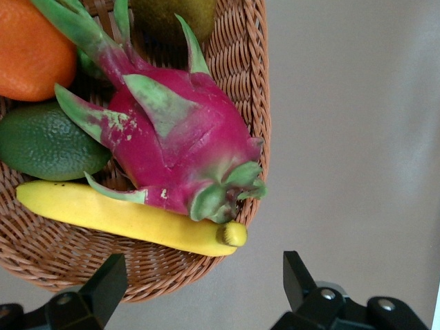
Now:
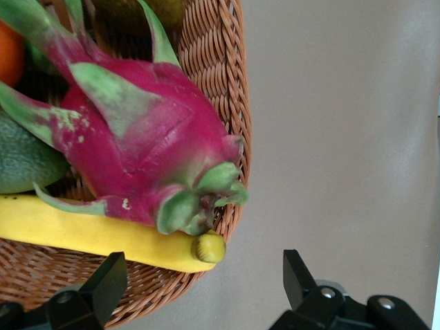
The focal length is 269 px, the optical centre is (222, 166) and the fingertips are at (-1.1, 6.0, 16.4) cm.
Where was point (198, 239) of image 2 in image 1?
[224, 226]
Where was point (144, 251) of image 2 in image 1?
[172, 236]
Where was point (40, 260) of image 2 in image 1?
[79, 240]
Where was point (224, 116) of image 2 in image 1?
[246, 119]
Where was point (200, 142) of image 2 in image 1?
[229, 144]
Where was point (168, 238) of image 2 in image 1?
[195, 225]
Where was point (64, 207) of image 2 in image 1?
[111, 194]
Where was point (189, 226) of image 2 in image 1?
[215, 215]
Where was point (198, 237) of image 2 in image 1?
[223, 224]
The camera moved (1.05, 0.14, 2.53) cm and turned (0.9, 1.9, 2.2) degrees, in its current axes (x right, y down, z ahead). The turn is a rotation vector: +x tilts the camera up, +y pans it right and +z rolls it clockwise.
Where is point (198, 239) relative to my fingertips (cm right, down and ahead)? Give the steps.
Match in image 1: (224, 226)
Lens distortion: small, but the parallax is too slight for a reliable depth
Depth by eye ≈ 15.1 cm
Right of the camera = (x − centre x) × depth ÷ focal length = (198 − 222) × 15.1 ÷ 269 = -1.3 cm
Down from the camera = (y − centre y) × depth ÷ focal length = (239 − 166) × 15.1 ÷ 269 = 4.1 cm
Offset = (right, down, depth) − fingertips = (-1.3, 4.1, 15.1) − (-1.1, 6.0, 16.4) = (-0.2, -1.9, -1.3) cm
Between the fingers? no
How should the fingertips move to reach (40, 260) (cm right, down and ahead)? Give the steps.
Match in image 1: (79, 240)
Lens distortion: small
Corrected for the turn = (79, 240) rotated by (-0.9, -1.9, -2.2) degrees = (70, 252)
Disparity in x = 70 − 40 = 30 px
Pixels from centre = 70 − 222 = -152 px
Depth = (focal length × move right − pixels from centre × move ahead) ÷ disparity = (269 × 1.05 − (-152) × 2.53) ÷ 30 = (282.45 − (-384.56)) ÷ 30 = 667.01 ÷ 30 = 22.2 cm
Right of the camera ≈ -15.2 cm
Down from the camera ≈ 7.9 cm
Offset = (right, down, depth) − fingertips = (-15.2, 7.9, 22.2) − (-1.1, 6.0, 16.4) = (-14.1, 1.9, 5.8) cm
Between the fingers? no
